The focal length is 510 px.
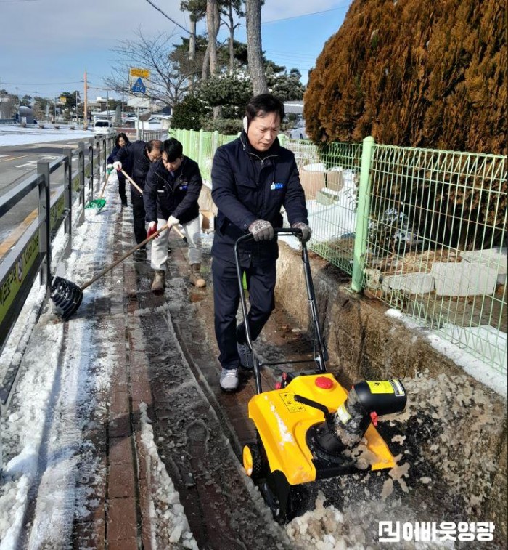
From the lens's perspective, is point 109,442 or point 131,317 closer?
point 109,442

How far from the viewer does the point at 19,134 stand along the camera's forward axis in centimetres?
4284

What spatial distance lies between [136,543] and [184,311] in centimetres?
313

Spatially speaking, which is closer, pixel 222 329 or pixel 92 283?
pixel 222 329

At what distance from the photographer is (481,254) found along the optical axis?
2674 mm

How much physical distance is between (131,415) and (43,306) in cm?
205

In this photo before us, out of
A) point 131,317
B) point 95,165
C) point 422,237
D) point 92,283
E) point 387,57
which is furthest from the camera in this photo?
point 95,165

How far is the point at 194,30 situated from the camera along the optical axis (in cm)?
3100

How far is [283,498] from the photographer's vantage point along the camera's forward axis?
7.91ft

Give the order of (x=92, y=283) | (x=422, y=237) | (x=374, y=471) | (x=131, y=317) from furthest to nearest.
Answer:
1. (x=92, y=283)
2. (x=131, y=317)
3. (x=422, y=237)
4. (x=374, y=471)

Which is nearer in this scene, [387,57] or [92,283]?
[387,57]

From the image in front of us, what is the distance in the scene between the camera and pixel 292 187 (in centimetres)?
343

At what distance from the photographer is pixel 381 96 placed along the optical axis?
13.4 feet

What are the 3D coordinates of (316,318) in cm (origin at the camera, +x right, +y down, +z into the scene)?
(37, 26, 302)

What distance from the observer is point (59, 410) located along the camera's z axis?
3.29 meters

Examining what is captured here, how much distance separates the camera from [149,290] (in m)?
5.94

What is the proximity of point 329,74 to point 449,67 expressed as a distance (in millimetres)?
1394

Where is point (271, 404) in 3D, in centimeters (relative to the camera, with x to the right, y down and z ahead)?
(9, 65, 258)

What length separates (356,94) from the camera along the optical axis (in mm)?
4309

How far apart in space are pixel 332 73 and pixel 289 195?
5.90 feet

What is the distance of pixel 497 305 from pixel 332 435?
3.83ft

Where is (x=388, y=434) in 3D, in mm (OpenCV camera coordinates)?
(803, 952, 3049)

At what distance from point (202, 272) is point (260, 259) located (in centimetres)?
342
